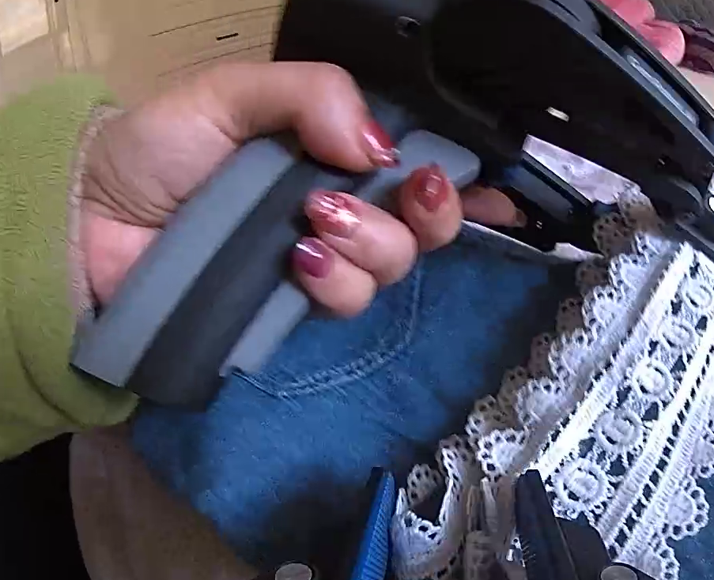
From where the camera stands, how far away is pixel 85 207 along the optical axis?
0.367 feet

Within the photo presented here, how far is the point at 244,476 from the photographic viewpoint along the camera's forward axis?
14.2cm

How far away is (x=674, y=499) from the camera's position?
0.106 m

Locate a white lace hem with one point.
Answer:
[649,382]

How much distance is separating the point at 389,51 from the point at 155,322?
8.8 cm

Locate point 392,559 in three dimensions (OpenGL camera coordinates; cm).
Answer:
(0.7, -6.9, -11.2)

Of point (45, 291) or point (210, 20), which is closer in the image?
point (45, 291)

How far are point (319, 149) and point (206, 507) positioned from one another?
109 mm

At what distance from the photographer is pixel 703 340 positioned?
0.436 feet

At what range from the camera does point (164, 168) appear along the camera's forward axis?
113mm

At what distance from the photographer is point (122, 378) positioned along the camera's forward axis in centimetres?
10.6

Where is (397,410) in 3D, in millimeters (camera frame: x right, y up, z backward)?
(13, -41, -161)

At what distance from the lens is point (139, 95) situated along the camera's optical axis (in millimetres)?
2017

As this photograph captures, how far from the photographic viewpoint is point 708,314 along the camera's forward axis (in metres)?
0.138

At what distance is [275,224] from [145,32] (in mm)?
2376

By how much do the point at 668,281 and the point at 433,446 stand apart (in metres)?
0.099

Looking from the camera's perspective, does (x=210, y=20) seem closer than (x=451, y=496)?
No
